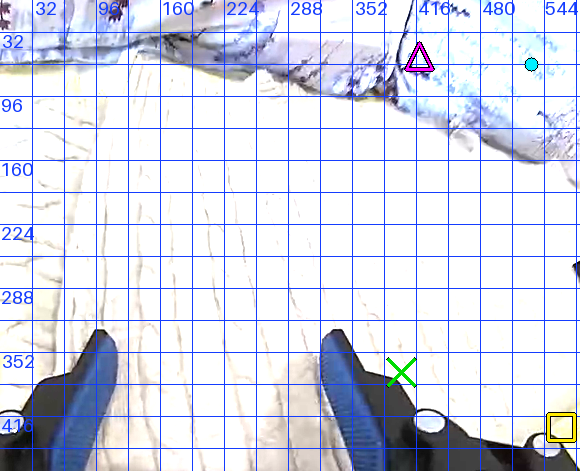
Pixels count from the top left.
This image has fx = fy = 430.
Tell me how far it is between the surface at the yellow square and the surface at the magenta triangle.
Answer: 29.0 centimeters.
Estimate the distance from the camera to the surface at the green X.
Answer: 14.8 centimeters.
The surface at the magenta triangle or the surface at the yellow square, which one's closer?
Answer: The surface at the yellow square.
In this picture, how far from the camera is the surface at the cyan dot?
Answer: 33.6 centimeters.
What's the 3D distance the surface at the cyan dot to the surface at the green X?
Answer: 34.1 centimeters.
